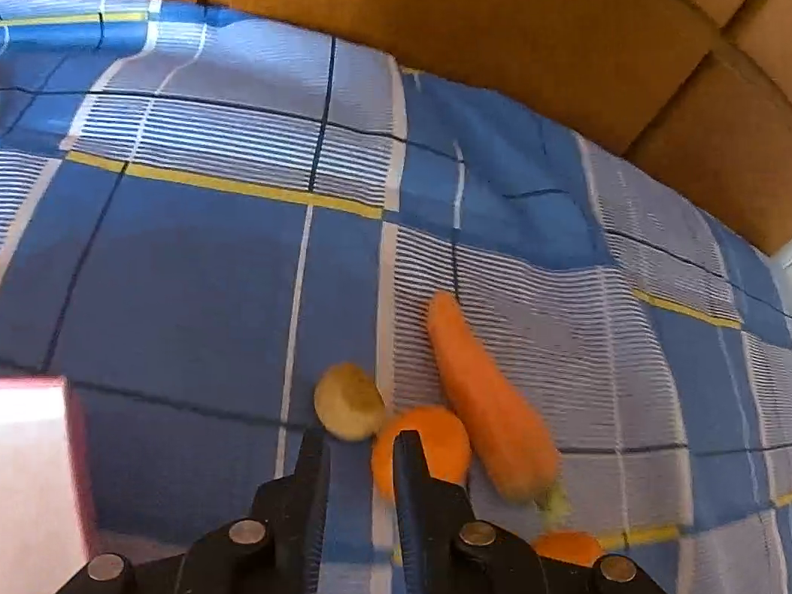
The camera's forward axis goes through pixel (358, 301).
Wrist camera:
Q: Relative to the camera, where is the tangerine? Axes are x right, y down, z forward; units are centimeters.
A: (3.0, 4.0, 15.6)
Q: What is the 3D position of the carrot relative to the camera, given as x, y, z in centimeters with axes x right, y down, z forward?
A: (5.1, 3.1, 17.7)
